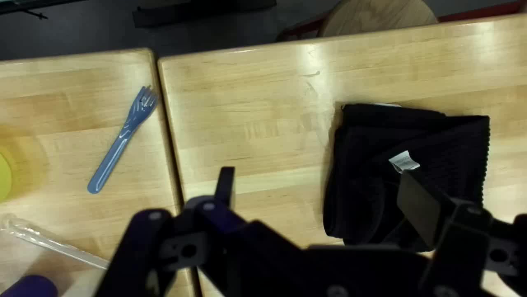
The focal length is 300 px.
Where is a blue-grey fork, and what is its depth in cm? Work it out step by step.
Location: (145, 101)
Edge pixels: (89, 191), (152, 91)
Span in pixels = √((152 − 89)² + (191 − 91)²) = 118 px
Real span ≈ 16.6 cm
Distance = focal length × real span / span in pixels = 300 × 16.6 / 118 = 42.2 cm
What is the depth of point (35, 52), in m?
1.34
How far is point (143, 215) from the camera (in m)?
0.11
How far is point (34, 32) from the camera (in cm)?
131.7
